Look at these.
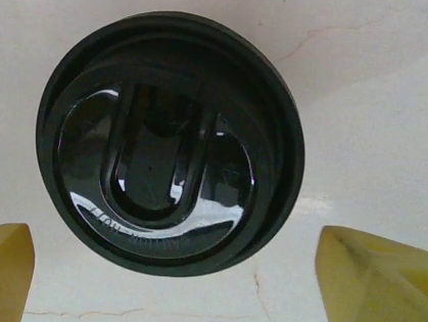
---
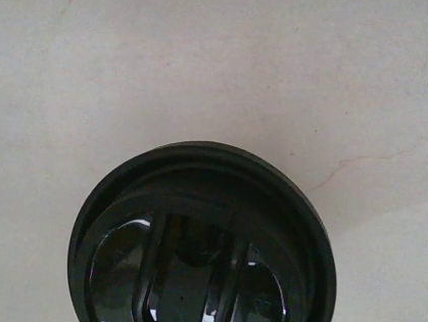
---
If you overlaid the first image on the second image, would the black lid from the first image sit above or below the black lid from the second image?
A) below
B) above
B) above
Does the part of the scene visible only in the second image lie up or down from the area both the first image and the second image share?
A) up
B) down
A) up
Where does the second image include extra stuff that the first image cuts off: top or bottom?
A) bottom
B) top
B) top
